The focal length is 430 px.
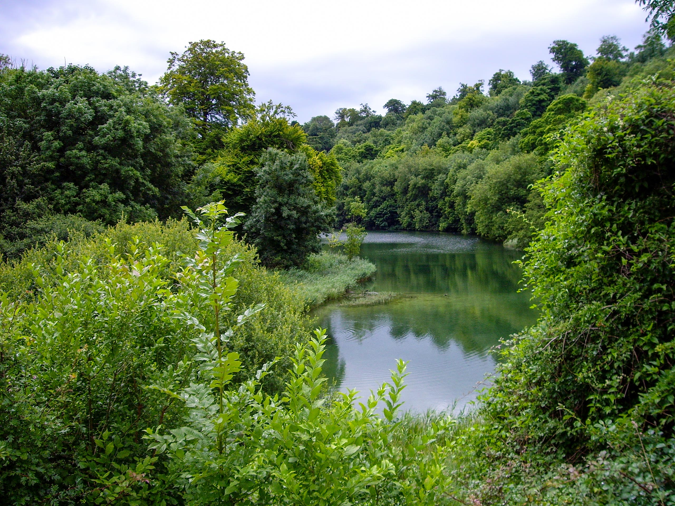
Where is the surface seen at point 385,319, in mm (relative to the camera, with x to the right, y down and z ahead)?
(1714, 2389, 15414)

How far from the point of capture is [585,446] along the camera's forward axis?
337cm

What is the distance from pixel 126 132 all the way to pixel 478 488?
16593 mm

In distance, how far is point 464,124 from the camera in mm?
70875

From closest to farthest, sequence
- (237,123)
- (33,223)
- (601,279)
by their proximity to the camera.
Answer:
1. (601,279)
2. (33,223)
3. (237,123)

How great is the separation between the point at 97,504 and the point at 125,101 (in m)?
17.6

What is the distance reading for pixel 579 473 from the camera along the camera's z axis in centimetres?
294

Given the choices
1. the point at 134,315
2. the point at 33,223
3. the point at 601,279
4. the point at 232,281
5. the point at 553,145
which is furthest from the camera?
the point at 33,223

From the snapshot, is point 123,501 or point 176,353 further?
point 176,353

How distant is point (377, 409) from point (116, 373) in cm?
559

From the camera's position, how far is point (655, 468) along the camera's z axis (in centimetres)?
251

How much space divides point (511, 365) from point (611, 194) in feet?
6.05

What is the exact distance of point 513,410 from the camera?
4.08 m

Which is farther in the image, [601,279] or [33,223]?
[33,223]

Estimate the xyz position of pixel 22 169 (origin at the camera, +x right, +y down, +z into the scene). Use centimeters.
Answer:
(-1019, -269, 1383)

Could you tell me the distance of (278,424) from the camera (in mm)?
1652

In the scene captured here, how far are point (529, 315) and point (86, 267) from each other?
14761 mm

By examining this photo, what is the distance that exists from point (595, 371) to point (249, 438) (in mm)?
2870

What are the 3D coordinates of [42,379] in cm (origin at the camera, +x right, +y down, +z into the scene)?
(-154, 66, 223)

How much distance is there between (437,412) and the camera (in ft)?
26.2

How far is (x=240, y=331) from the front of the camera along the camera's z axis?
651 centimetres

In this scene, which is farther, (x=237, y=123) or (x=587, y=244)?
(x=237, y=123)

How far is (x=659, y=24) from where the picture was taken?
10.8 meters
